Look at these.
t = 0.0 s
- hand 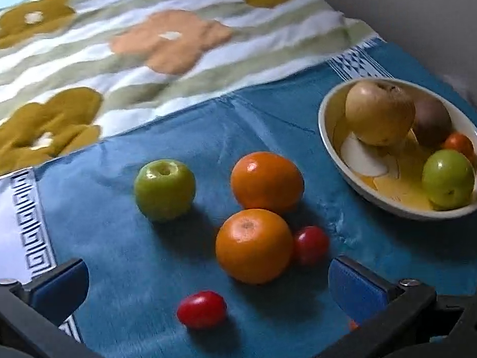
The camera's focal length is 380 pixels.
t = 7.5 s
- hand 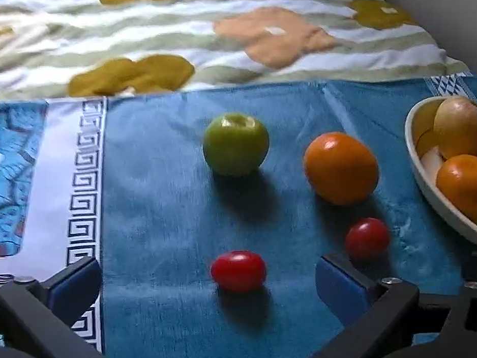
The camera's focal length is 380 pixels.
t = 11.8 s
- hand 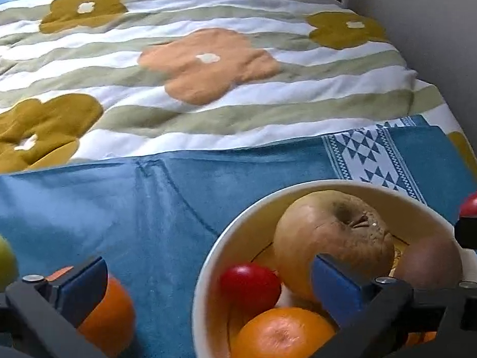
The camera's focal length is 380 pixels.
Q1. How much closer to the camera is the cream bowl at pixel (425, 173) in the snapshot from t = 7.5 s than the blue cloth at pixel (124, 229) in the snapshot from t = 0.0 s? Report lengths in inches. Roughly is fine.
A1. 2 inches

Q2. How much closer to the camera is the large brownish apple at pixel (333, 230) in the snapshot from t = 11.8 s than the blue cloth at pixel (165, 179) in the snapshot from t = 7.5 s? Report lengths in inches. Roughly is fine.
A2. 5 inches

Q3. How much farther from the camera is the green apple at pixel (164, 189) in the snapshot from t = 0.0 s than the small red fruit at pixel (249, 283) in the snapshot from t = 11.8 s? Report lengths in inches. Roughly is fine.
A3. 3 inches

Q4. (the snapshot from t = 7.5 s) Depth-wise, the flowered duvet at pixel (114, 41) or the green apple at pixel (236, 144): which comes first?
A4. the green apple

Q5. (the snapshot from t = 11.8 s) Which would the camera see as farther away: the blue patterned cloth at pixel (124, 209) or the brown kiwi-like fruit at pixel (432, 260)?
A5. the blue patterned cloth

